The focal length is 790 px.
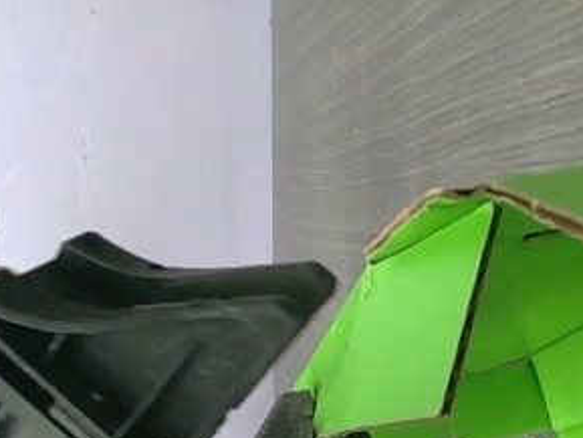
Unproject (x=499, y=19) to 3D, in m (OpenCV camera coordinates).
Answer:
(0.067, -0.064, 0.261)

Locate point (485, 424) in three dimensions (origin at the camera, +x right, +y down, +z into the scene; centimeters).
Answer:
(5.0, 5.3, 19.6)

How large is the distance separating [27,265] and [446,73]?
53.7 centimetres

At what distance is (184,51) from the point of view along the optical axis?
756 mm

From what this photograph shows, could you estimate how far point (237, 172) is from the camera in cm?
76.7

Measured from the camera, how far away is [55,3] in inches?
29.04

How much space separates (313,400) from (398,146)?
240 mm

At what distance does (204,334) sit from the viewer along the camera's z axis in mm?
268

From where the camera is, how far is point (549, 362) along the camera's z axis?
19.5cm

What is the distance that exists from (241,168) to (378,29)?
38.6 centimetres

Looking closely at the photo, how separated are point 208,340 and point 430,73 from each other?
0.458ft

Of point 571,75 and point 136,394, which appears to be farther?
point 136,394

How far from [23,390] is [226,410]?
7.8 centimetres

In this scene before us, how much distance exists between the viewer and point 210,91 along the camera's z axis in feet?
2.50

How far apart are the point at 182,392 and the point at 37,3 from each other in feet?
1.82

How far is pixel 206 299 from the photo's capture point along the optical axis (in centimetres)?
27.5

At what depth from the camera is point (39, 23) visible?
2.416 ft

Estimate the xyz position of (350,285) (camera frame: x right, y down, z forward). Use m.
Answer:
(0.034, 0.038, 0.445)

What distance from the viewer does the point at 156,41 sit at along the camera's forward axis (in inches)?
29.62
